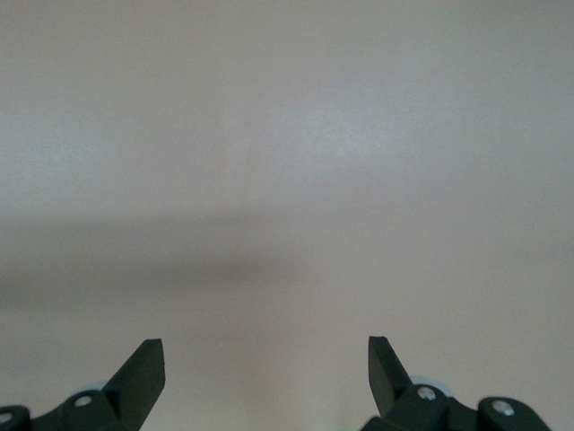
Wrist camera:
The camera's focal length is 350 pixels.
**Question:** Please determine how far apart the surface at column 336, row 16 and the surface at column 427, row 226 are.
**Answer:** It comes to 0.385m.

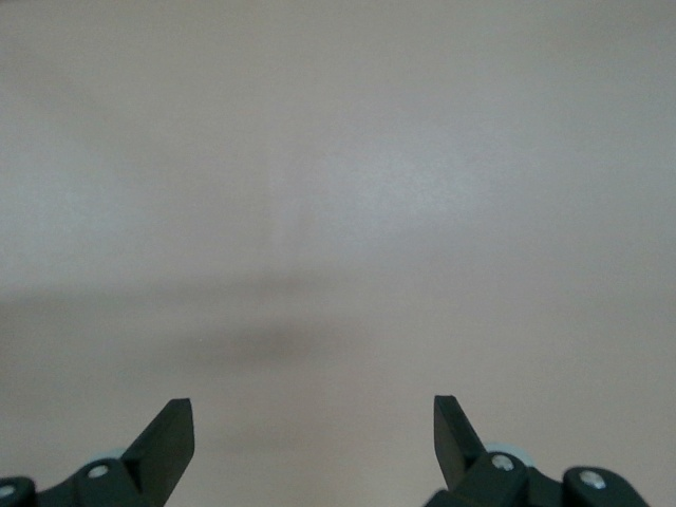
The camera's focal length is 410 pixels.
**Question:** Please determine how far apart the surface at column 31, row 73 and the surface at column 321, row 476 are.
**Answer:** It comes to 0.708m.

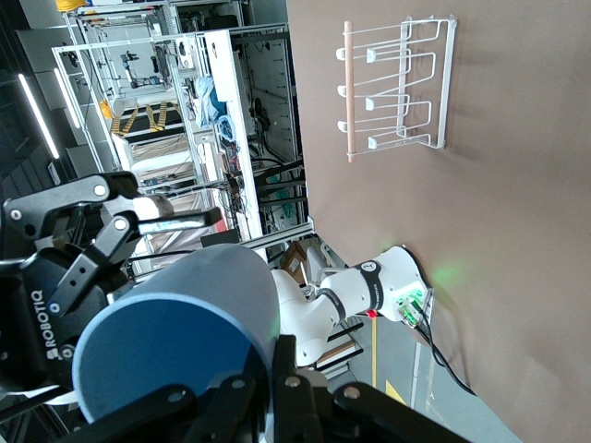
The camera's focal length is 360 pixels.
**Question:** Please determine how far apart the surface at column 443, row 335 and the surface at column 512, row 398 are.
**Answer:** It comes to 0.200m.

